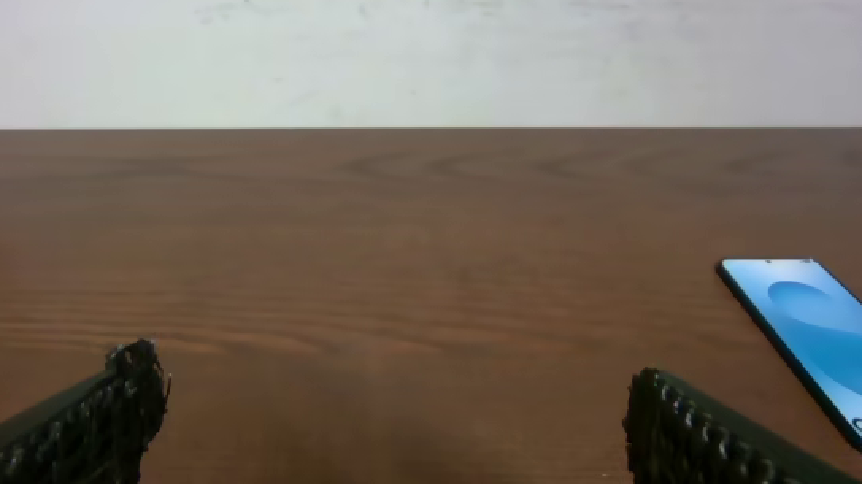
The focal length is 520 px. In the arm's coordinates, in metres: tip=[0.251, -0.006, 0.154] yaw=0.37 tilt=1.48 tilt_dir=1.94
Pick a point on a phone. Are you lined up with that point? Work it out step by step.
Phone: at (837, 345)
Spot straight below the gripper: below the picture
Offset right in the picture ~ 0.275 m
Offset up in the picture ~ 0.161 m
Picture right, in the arm's axes = (cos(yaw), sin(yaw)) = (cos(0.37), sin(0.37)) = (0.932, 0.362)
Picture up, in the arm's axes = (-sin(yaw), cos(yaw)) = (-0.362, 0.932)
Move = offset right * picture right + offset up * picture up = 0.275 * (0.932, 0.362) + 0.161 * (-0.362, 0.932) = (0.198, 0.250) m
Target = tip + move = (0.251, -0.006) + (0.198, 0.250) = (0.449, 0.244) m
Distance to move = sqrt(0.198**2 + 0.250**2) = 0.319 m
Lined up (within 0.02 m)? 0.319 >= 0.02, so no
